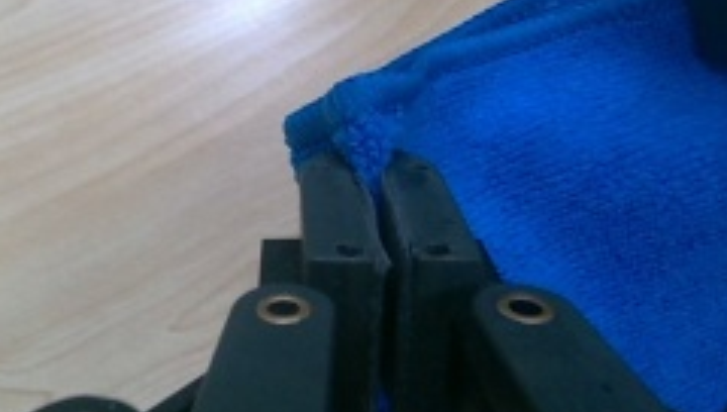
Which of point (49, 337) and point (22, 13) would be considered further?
point (22, 13)

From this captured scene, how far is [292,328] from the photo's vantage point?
0.069 metres

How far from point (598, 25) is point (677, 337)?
63mm

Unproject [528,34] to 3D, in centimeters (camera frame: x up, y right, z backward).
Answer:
(3.4, 3.3, -13.3)

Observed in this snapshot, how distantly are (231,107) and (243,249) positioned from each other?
64 mm

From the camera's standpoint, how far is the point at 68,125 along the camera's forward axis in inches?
9.20

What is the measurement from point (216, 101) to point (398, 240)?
0.184 metres

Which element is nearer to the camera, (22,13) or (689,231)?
(689,231)

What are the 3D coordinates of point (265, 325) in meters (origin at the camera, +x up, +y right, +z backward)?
(-0.013, -0.011, -0.070)

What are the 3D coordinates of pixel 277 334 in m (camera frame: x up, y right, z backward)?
(-0.013, -0.009, -0.068)

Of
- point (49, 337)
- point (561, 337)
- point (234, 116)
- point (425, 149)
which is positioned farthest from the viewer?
point (234, 116)

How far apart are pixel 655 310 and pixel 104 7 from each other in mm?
244

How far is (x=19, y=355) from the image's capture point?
185mm

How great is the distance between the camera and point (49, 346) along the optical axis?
0.188m

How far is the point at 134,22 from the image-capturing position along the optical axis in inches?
10.63

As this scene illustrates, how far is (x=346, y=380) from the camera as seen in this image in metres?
0.082

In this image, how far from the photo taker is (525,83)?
0.131m

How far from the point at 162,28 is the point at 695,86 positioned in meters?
0.209

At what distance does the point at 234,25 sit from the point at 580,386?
249 millimetres

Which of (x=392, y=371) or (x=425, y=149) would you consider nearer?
(x=392, y=371)

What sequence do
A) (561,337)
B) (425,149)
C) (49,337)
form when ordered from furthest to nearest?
(49,337), (425,149), (561,337)

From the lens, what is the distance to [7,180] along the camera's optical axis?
0.217m

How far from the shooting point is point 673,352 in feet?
0.426
